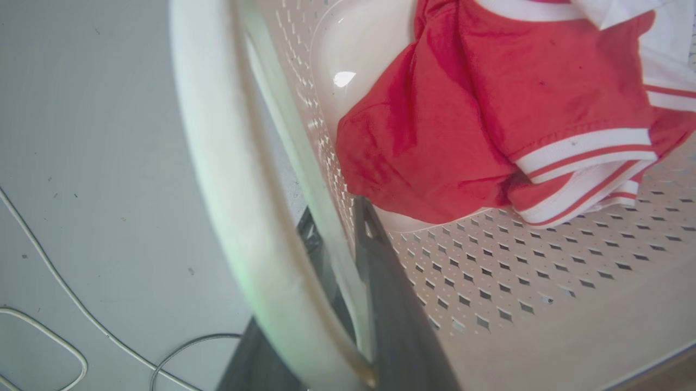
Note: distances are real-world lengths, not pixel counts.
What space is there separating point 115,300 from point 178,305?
0.117 metres

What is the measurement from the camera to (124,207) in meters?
0.400

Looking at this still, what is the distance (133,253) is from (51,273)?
180 mm

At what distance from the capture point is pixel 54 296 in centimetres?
43.3

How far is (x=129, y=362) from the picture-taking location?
46.1cm

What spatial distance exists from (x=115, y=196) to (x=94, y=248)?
4.58 inches

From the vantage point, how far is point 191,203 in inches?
15.29

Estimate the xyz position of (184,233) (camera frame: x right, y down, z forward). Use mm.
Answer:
(-244, 70, 398)

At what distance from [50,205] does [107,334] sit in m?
0.247

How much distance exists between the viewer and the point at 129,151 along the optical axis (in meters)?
0.372

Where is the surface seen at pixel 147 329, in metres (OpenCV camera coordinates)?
(-0.342, 0.246, 0.444)

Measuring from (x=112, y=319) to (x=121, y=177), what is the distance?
264mm

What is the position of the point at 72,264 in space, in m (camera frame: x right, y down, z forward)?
(-0.474, 0.134, 0.437)

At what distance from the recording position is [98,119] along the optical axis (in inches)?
14.27

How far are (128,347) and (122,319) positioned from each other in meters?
0.063

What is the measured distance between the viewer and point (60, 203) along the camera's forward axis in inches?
16.52

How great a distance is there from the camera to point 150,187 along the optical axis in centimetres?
38.7

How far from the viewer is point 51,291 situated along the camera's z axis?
43.2 centimetres
